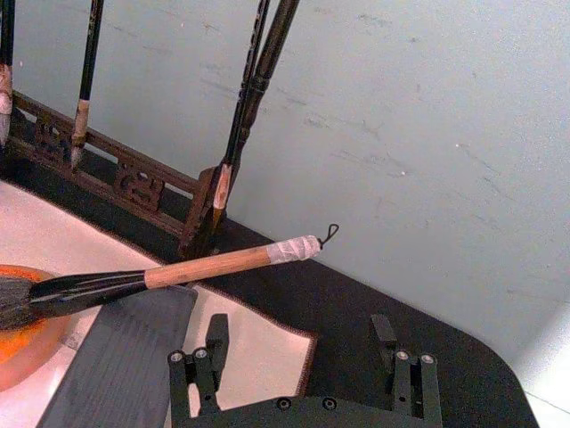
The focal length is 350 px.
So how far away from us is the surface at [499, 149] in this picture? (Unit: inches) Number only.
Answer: 14.7
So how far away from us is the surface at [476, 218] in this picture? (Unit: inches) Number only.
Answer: 16.0
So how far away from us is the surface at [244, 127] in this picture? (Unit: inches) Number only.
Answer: 10.7
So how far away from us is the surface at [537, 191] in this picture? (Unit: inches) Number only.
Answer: 14.9
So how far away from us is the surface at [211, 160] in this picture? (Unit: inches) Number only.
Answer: 18.6
